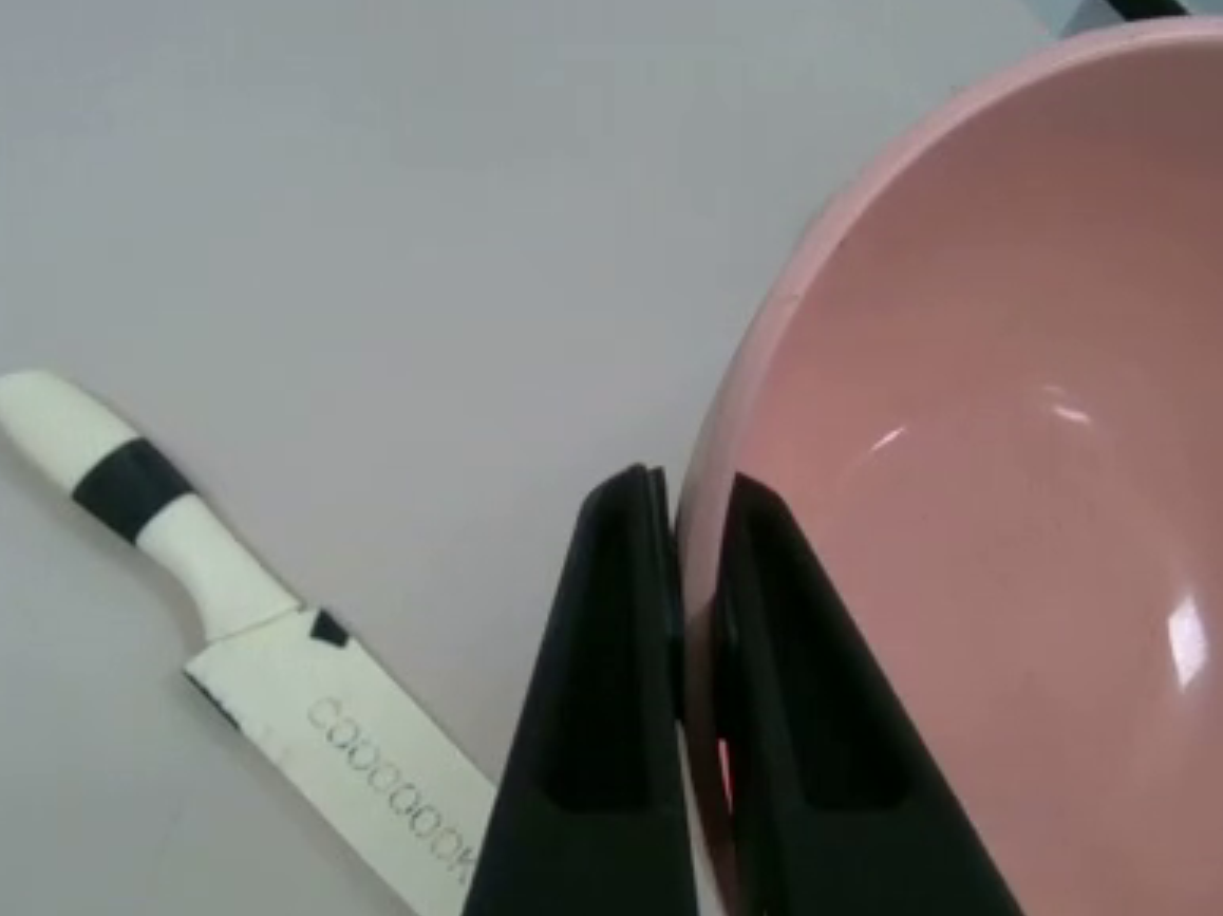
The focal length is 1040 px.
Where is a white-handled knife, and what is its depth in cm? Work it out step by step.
Pixel: (286, 676)
Edge pixels: (197, 683), (288, 594)
Span in pixels = √((288 - 197)² + (683 - 594)²) = 127 px
True span ≈ 3.8 cm
Distance = focal length × true span / span in pixels = 1040 × 3.8 / 127 = 31.1 cm
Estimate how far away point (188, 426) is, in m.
0.36
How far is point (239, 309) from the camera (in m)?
0.38
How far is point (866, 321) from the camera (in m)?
0.14
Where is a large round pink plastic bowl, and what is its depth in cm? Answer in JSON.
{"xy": [1173, 400], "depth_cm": 15.5}
